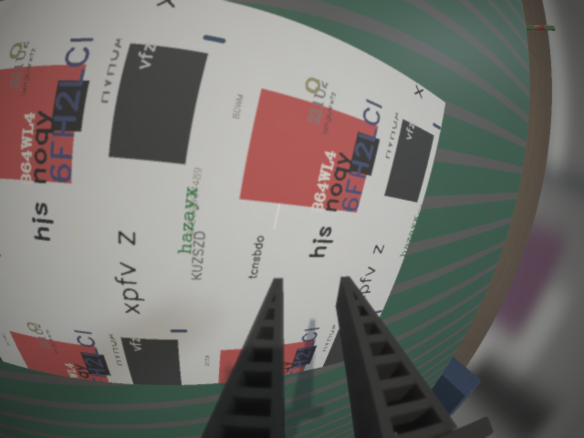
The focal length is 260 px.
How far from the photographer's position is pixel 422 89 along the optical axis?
5.05 inches

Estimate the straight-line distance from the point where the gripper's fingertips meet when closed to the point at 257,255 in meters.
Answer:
0.034

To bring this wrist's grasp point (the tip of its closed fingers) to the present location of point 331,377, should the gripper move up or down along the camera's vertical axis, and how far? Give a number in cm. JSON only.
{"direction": "down", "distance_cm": 10.6}

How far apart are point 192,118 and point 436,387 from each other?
238.5 centimetres

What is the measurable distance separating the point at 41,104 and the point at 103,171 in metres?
0.043

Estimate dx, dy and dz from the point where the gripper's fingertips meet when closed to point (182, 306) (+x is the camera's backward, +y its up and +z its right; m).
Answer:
(-0.013, -0.013, -0.063)

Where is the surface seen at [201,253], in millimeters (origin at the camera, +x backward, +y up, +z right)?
(-110, -15, -41)

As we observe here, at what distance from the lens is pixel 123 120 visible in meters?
0.079

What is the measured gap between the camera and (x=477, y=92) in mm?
151

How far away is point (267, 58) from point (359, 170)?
71mm

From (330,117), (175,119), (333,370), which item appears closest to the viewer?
(175,119)

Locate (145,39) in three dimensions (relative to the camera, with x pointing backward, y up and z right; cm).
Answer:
(-7.1, 6.9, -5.7)

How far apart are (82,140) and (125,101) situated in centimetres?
2.4

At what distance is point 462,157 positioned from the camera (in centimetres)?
16.3

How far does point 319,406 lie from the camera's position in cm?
20.7

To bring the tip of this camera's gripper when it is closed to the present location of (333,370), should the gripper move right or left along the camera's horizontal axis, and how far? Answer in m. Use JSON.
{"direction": "right", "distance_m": 0.027}

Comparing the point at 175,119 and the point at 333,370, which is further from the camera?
the point at 333,370

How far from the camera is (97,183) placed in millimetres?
82

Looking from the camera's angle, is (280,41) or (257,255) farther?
(257,255)

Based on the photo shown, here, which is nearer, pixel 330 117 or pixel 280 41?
pixel 280 41

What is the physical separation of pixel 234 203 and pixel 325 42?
85 millimetres

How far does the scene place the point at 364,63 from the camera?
10.9cm

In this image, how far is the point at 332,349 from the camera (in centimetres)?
17.4

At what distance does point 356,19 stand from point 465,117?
11.5 centimetres

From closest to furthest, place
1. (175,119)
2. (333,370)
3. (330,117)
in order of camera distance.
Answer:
(175,119), (330,117), (333,370)

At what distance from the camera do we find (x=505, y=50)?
15.4 cm

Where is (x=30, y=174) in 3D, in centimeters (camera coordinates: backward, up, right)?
(-6.6, 1.9, -11.0)
